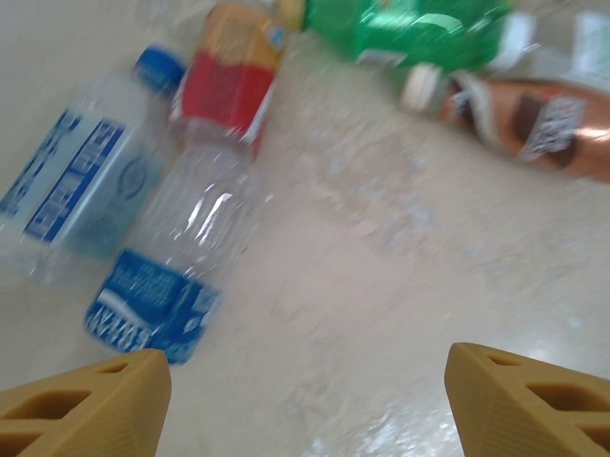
Would someone who claims the green bottle at 410,24 lies right of the image centre be mistaken?
A: yes
B: no

B

If a cursor that belongs on the blue-capped bottle at 80,176 sat on the green bottle at 410,24 instead, which way would it be off, left or right?
A: right
B: left

A

If the image is cropped to the columns between its right edge and the brown bottle at 538,119's center, is the blue-capped bottle at 80,176's center inside the crop?
A: yes
B: no

B

In a top-to-bottom list of what's in the photo, would the blue-capped bottle at 80,176 be placed after the red-labelled bottle at 233,81?
A: yes
B: no

A

Working up from the photo's lower edge, would the blue-capped bottle at 80,176 be met later than the red-labelled bottle at 233,81?
A: yes
B: no

B

Which direction of camera yaw, right or left, would take the brown bottle at 538,119 farther from the middle of the image?
A: right
B: left

B

